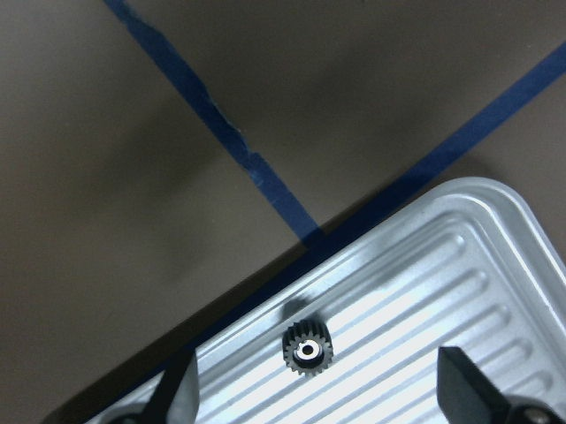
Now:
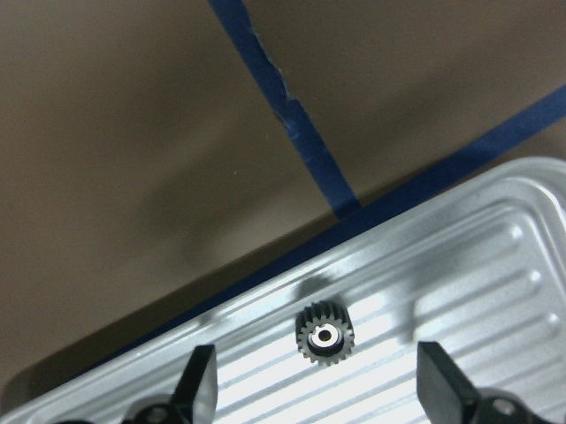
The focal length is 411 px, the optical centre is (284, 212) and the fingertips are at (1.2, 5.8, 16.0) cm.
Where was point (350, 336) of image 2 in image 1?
[329, 347]
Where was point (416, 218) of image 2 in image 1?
[374, 238]
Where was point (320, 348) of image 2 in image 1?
[305, 361]
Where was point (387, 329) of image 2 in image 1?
[362, 336]
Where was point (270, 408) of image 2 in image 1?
[270, 418]
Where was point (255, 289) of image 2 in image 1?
[245, 316]
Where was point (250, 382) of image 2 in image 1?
[250, 398]
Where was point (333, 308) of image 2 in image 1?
[312, 325]
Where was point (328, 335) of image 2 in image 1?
[310, 349]
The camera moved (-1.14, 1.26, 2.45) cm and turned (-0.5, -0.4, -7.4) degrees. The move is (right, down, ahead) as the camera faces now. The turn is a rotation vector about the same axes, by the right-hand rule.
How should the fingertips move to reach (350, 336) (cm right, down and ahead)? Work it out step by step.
Same point in image 1: (329, 347)
Lens distortion: small
Without the rotation = (329, 347) rotated by (0.5, 0.4, 7.4) degrees = (314, 348)
Shift in x = 314 - 350 = -36 px
Pixels from centre = 314 - 284 = 30 px
Depth = (focal length * move right - pixels from centre * move ahead) / shift = (411 * (-1.14) - 30 * 2.45) / (-36) = (-468.54 - 73.5) / (-36) = -542.04 / (-36) = 15.1 cm
Right of the camera = (x - centre x) * depth / focal length = (350 - 284) * 15.1 / 411 = 2.4 cm
Down from the camera = (y - centre y) * depth / focal length = (336 - 212) * 15.1 / 411 = 4.6 cm
Offset = (right, down, depth) - fingertips = (2.4, 4.6, 15.1) - (1.2, 5.8, 16.0) = (1.2, -1.2, -0.9) cm
Would closing now pinch that exact spot? maybe
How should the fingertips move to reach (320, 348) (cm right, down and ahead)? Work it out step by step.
Same point in image 1: (305, 361)
Lens distortion: small
Without the rotation = (305, 361) rotated by (0.5, 0.4, 7.4) degrees = (289, 359)
Shift in x = 289 - 320 = -31 px
Pixels from centre = 289 - 284 = 5 px
Depth = (focal length * move right - pixels from centre * move ahead) / shift = (411 * (-1.14) - 5 * 2.45) / (-31) = (-468.54 - 12.25) / (-31) = -480.79 / (-31) = 15.5 cm
Right of the camera = (x - centre x) * depth / focal length = (320 - 284) * 15.5 / 411 = 1.4 cm
Down from the camera = (y - centre y) * depth / focal length = (348 - 212) * 15.5 / 411 = 5.1 cm
Offset = (right, down, depth) - fingertips = (1.4, 5.1, 15.5) - (1.2, 5.8, 16.0) = (0.2, -0.7, -0.5) cm
Would closing now pinch that exact spot? yes
